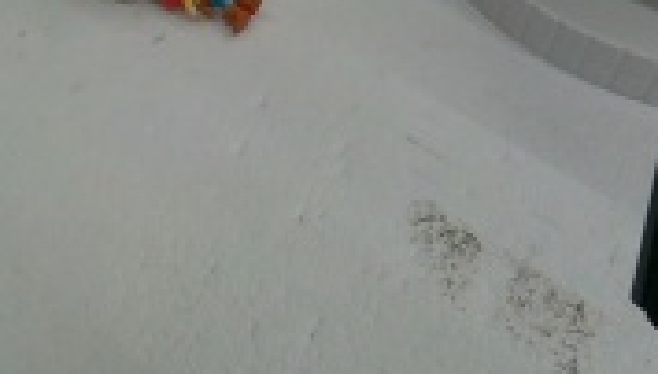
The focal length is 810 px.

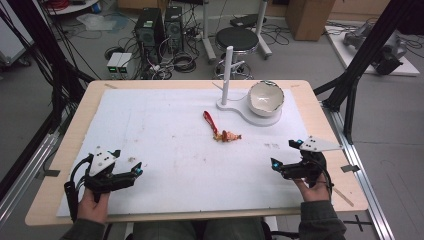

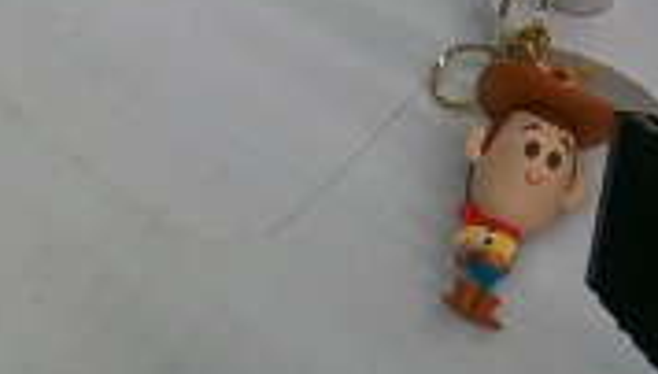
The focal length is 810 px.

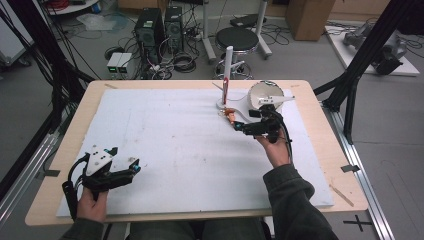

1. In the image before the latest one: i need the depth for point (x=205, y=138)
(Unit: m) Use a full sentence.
Point (x=205, y=138) has a depth from the camera of 0.261m.
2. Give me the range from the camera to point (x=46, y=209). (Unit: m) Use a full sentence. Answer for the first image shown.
From where the picture was taken, point (x=46, y=209) is about 0.201m away.
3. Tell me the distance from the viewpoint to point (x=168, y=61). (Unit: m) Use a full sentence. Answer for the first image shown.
Looking through the camera, point (x=168, y=61) is about 0.241m away.
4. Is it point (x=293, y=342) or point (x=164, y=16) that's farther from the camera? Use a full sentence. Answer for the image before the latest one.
Of the two, point (x=293, y=342) and point (x=164, y=16), the farther is point (x=164, y=16).
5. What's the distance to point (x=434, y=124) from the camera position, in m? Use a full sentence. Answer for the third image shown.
The z-distance from the camera to point (x=434, y=124) is 0.262m.
